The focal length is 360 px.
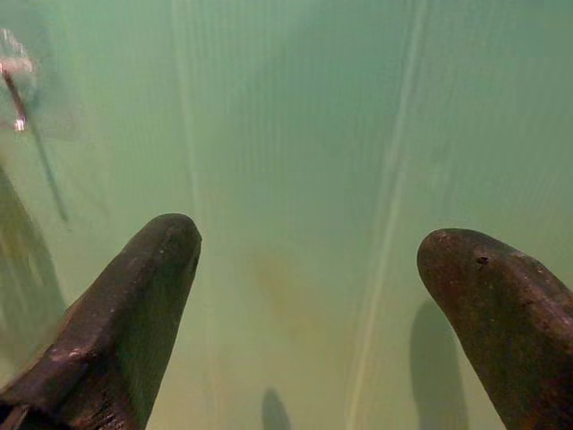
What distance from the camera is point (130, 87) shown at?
0.15 meters

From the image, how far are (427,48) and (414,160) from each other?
0.03 meters

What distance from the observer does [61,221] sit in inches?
8.06

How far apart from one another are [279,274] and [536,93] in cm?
11.1

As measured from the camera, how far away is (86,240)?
0.665 feet

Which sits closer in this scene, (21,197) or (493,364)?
(493,364)

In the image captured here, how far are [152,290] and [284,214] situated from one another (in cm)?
8.0

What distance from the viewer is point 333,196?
0.432ft

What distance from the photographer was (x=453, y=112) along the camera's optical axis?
103 mm

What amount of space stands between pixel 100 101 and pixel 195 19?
6.2cm

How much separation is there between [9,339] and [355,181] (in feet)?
1.15

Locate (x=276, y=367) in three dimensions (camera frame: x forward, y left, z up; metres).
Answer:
(0.185, 0.006, -0.081)

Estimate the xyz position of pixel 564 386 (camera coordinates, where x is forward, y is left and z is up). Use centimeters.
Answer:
(5.8, -4.5, -2.8)

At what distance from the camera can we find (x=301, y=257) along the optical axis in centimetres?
15.0

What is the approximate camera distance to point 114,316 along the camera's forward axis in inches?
2.33

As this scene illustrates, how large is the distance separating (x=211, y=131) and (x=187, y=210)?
41 mm

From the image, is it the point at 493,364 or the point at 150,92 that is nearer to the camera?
the point at 493,364

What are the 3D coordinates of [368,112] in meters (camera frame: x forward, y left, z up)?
(0.113, -0.026, 0.031)

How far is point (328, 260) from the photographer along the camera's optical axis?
14.5 centimetres

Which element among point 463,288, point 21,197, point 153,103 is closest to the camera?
point 463,288

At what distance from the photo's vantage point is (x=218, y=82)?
130 mm

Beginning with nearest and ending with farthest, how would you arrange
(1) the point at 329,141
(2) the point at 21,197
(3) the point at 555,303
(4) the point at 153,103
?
(3) the point at 555,303, (1) the point at 329,141, (4) the point at 153,103, (2) the point at 21,197

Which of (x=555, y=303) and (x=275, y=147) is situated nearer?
(x=555, y=303)
